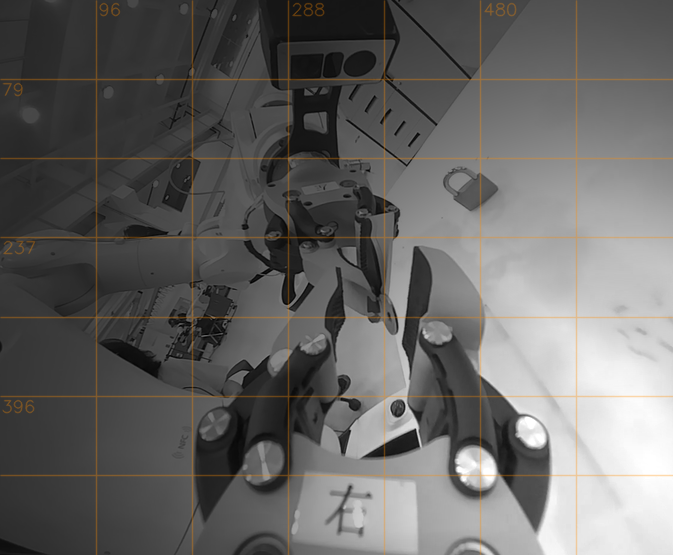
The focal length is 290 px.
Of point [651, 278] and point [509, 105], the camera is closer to point [651, 278].
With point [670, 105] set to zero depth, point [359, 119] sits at 186.1 cm.
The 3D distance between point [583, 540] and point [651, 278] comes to 17.0 cm.
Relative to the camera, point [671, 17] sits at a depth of 19.6 cm.
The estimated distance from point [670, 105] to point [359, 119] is 212.3 cm.
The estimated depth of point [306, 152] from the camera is 22.8 cm.
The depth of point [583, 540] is 14.7 cm.
